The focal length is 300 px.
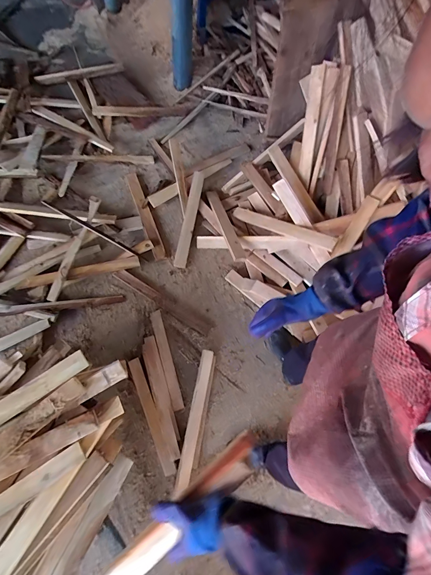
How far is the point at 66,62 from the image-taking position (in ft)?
6.572

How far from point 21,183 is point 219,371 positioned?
4.445 feet

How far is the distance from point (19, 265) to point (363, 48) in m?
1.695

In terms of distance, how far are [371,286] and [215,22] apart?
2116mm

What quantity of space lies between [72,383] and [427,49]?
1642 millimetres

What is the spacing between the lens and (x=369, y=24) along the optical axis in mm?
1150

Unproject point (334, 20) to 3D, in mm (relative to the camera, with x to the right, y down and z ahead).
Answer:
(482, -1082, 1218)

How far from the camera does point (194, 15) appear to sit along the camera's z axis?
1.699 metres

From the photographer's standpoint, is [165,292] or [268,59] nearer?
[165,292]

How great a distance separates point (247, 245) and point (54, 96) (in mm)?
1548

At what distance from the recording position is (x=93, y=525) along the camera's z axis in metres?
0.853

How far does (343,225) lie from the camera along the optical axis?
4.185 feet

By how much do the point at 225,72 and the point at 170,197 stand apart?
0.981 metres

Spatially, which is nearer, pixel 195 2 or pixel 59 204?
pixel 59 204

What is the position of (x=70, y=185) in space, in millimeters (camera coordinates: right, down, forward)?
(-729, -513, 1507)

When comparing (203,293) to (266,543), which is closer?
(266,543)

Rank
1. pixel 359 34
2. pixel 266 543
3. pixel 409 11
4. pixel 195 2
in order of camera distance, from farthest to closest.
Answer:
pixel 195 2 → pixel 359 34 → pixel 409 11 → pixel 266 543

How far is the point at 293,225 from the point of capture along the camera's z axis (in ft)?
4.268

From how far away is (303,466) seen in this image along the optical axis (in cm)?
66.1

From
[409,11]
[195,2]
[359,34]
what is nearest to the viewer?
[409,11]

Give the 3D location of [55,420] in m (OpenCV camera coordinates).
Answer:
(-0.446, 0.371, 0.837)

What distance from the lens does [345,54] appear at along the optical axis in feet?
4.149

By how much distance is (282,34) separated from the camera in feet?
3.786
